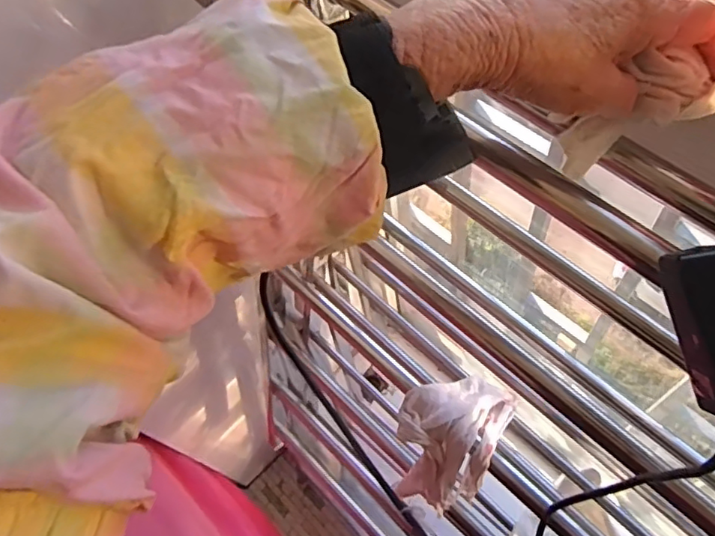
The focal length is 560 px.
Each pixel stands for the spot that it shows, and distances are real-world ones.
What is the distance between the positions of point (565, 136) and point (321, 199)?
151mm

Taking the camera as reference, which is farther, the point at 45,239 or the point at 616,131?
the point at 616,131

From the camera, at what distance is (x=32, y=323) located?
16.6cm

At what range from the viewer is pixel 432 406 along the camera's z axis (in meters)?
0.49

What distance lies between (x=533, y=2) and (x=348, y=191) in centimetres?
10.7

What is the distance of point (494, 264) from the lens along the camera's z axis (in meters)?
0.94

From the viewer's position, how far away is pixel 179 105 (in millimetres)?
178

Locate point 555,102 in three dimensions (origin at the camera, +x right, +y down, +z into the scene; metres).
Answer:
(0.086, -0.072, 0.231)

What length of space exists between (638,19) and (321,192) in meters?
0.15

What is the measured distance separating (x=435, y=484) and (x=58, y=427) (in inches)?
16.57

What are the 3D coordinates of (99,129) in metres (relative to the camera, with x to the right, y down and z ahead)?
(-0.076, -0.042, 0.176)

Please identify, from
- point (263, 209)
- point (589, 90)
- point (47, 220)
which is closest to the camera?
point (47, 220)

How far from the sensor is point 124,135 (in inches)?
6.88

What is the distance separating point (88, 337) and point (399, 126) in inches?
4.91

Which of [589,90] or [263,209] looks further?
[589,90]

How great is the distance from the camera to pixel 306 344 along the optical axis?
69.9 centimetres

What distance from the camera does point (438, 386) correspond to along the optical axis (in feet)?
1.67

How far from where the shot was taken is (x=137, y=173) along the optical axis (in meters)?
0.17

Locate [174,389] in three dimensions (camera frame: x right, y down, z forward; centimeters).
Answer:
(-26.2, 17.6, 86.7)

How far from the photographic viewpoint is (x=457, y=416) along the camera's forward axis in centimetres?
48.6

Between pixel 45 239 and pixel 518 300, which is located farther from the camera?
pixel 518 300

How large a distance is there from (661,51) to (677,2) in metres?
0.03

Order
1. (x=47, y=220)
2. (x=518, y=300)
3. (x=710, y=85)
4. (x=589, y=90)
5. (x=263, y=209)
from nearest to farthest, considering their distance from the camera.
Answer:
1. (x=47, y=220)
2. (x=263, y=209)
3. (x=589, y=90)
4. (x=710, y=85)
5. (x=518, y=300)
